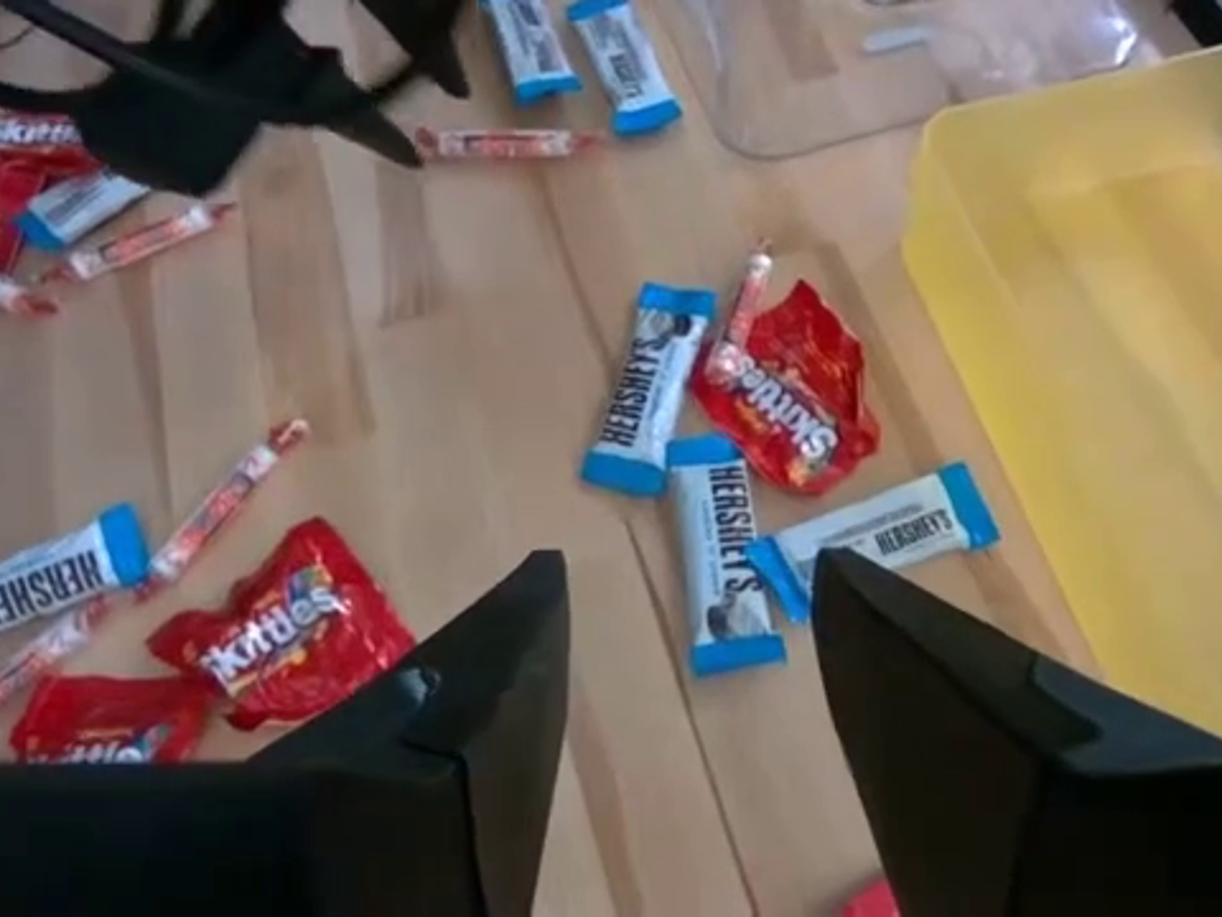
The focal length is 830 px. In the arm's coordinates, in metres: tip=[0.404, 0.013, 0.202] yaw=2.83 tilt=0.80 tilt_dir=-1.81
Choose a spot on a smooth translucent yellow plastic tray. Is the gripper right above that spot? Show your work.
Smooth translucent yellow plastic tray: at (1179, 240)
Spot straight below the gripper: (701, 753)
Offset right in the picture: about 0.226 m
Offset up in the picture: about 0.221 m
Picture right, in the arm's axes = (cos(yaw), sin(yaw)) = (cos(2.83), sin(2.83)) = (-0.952, 0.307)
Picture up, in the arm's axes = (-sin(yaw), cos(yaw)) = (-0.307, -0.952)
Move = offset right * picture right + offset up * picture up = 0.226 * (-0.952, 0.307) + 0.221 * (-0.307, -0.952) = (-0.283, -0.141) m
New position = tip + move = (0.404, 0.013) + (-0.283, -0.141) = (0.121, -0.128) m
Length of the move = sqrt((-0.283)^2 + (-0.141)^2) = 0.316 m
Lined up (within 0.02 m)? 0.316 >= 0.02, so no
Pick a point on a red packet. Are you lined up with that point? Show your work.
Red packet: at (777, 390)
Spot straight below the gripper: (701, 753)
Offset right in the picture: about 0.035 m
Offset up in the picture: about 0.139 m
Picture right, in the arm's axes = (cos(yaw), sin(yaw)) = (cos(2.83), sin(2.83)) = (-0.952, 0.307)
Picture up, in the arm's axes = (-sin(yaw), cos(yaw)) = (-0.307, -0.952)
Move = offset right * picture right + offset up * picture up = 0.035 * (-0.952, 0.307) + 0.139 * (-0.307, -0.952) = (-0.076, -0.122) m
New position = tip + move = (0.404, 0.013) + (-0.076, -0.122) = (0.328, -0.109) m
Length of the move = sqrt((-0.076)^2 + (-0.122)^2) = 0.144 m
Lined up (within 0.02 m)? 0.144 >= 0.02, so no
